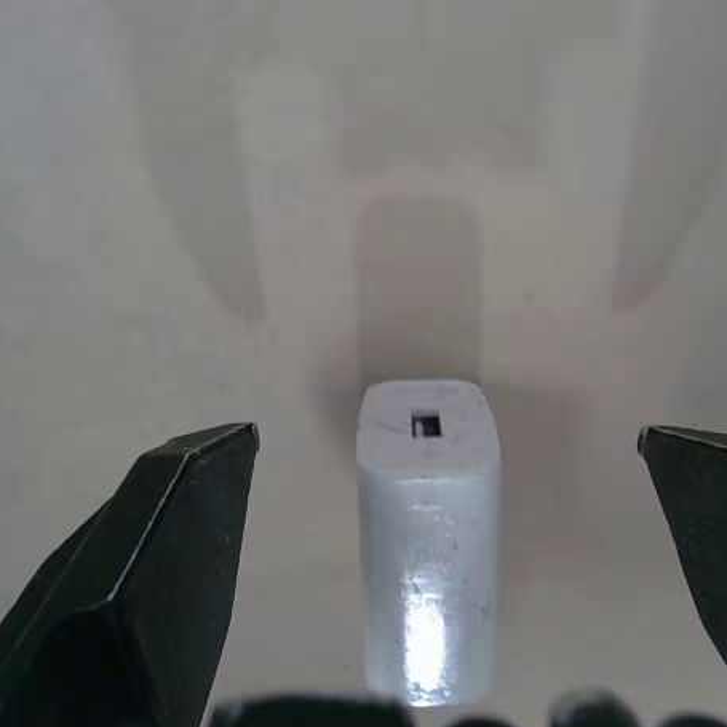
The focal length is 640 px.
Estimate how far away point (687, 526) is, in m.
0.09
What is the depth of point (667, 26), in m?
0.11
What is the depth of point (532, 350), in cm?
13.1
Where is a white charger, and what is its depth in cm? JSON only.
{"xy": [429, 536], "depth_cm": 9.9}
